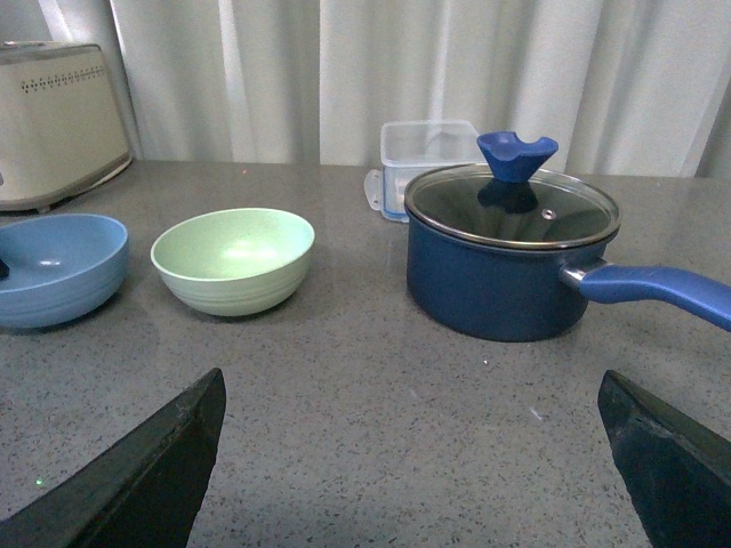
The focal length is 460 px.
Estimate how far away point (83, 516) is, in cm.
6.0
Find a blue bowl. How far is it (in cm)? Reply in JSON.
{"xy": [57, 268], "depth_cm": 42.3}
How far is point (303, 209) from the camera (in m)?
0.587
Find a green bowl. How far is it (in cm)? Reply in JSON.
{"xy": [234, 259], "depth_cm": 42.7}
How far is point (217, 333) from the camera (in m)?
0.361
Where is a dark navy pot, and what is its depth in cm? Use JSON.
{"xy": [507, 252], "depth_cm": 29.9}
